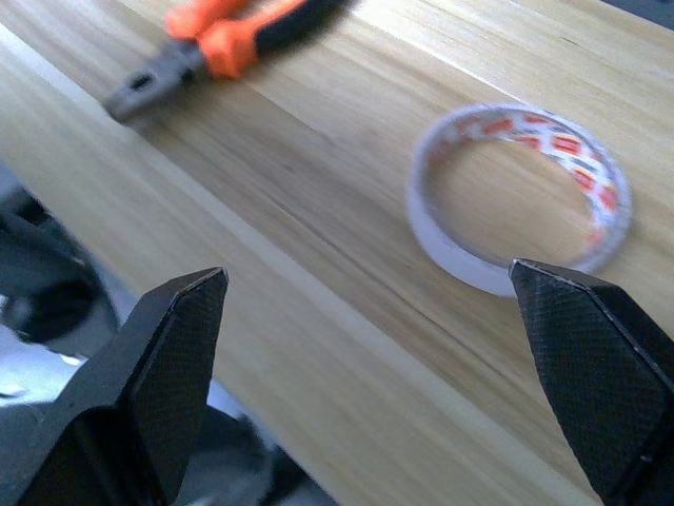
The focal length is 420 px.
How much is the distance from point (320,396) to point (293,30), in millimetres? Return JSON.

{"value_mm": 203}

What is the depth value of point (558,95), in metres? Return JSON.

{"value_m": 0.216}

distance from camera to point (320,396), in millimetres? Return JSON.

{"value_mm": 156}

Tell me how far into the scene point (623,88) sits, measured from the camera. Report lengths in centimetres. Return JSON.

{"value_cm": 21.5}

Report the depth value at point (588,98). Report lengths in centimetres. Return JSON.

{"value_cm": 21.3}

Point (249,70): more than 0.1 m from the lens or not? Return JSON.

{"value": true}

